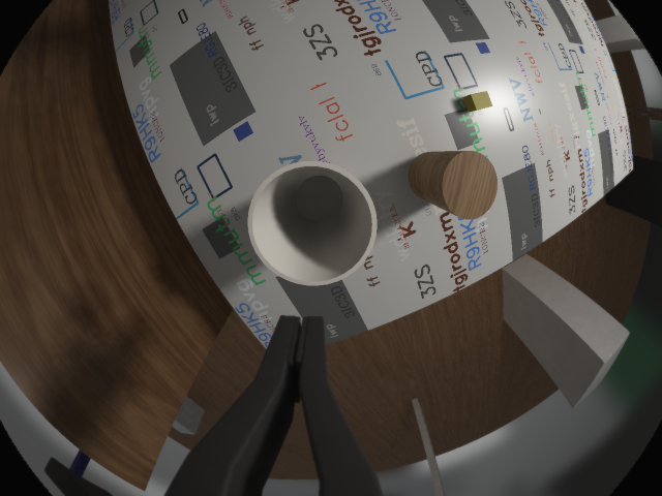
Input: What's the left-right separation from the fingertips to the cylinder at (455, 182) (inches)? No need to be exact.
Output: From here, 4 in right.
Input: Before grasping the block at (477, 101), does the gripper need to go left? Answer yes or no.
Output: no
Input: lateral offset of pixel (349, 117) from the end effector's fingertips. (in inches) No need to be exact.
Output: Best guess: 1 in right.
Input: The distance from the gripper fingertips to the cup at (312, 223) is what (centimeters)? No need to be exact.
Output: Looks like 17 cm.
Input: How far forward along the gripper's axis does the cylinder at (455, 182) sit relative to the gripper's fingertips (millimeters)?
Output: Close to 97 mm.
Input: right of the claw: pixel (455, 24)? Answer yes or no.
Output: yes
